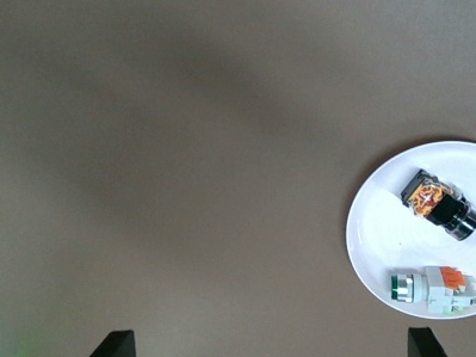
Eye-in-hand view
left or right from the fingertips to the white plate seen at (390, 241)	Right.
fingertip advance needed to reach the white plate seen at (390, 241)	288 mm.
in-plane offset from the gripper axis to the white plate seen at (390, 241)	100 mm right and 46 mm down.
